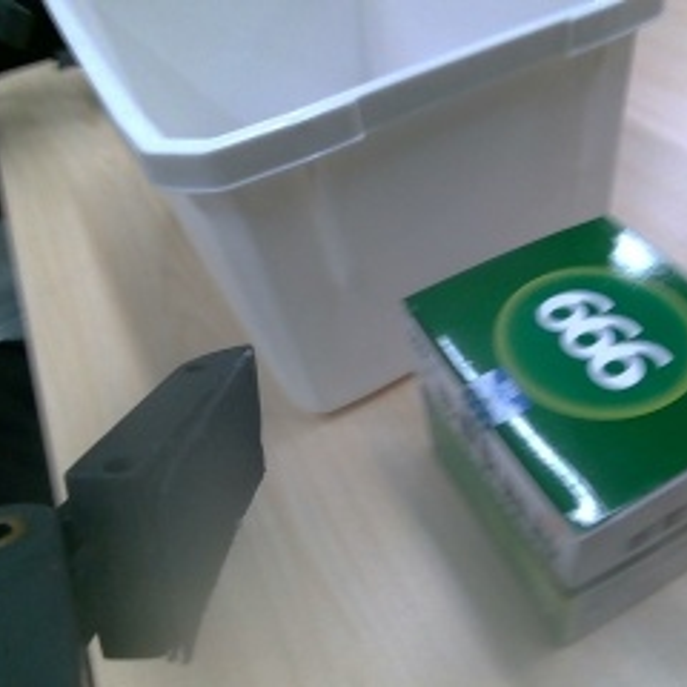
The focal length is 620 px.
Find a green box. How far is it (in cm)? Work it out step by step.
Location: (576, 344)
Opposite edges: (535, 244), (666, 546)
Span in the image = √((666 − 535)² + (546 − 244)²) = 329 px
True span ≈ 9.3 cm
Distance from the camera = focal length × true span ÷ span in the image = 620 × 9.3 ÷ 329 = 17.5 cm
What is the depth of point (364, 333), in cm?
23.0
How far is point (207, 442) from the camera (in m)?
0.074
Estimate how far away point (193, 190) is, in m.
0.156
